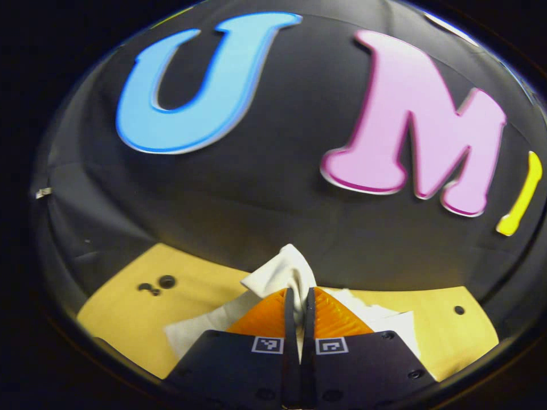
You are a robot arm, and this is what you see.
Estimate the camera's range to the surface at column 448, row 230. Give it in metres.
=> 0.225
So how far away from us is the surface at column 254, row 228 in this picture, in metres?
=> 0.322
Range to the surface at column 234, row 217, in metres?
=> 0.319
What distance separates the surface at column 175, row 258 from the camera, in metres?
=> 0.461
